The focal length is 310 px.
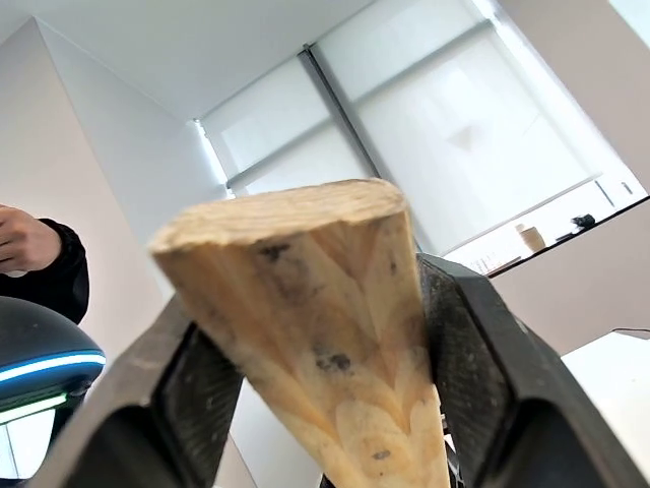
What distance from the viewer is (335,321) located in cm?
6.4

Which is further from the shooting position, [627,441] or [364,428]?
[627,441]

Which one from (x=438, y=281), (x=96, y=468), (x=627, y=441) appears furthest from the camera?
(x=627, y=441)

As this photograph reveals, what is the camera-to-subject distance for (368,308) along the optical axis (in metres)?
0.064

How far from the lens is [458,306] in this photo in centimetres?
6.1

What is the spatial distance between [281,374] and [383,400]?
2.5cm

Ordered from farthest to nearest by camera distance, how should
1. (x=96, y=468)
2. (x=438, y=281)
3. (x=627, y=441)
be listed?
1. (x=627, y=441)
2. (x=438, y=281)
3. (x=96, y=468)

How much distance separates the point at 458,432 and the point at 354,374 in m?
0.023

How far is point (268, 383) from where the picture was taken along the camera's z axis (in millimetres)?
70

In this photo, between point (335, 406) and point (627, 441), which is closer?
point (335, 406)

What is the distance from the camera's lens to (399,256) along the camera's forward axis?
0.062 metres

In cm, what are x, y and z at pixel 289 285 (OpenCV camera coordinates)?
(-0.8, 0.6, 6.0)

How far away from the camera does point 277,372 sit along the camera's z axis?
0.068 metres

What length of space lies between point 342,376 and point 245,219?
4.1 centimetres

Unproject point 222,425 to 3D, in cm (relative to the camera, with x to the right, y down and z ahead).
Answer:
(-2.3, 3.7, 6.6)

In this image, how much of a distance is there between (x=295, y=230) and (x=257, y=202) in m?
0.017

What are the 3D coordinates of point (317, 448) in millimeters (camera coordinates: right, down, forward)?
(-4, 50, 79)

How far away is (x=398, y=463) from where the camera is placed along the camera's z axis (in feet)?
0.273

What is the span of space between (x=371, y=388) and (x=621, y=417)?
0.765 m

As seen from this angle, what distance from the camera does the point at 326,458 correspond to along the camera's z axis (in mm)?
81

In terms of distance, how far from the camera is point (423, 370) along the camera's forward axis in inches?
2.95

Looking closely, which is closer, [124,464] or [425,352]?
[124,464]
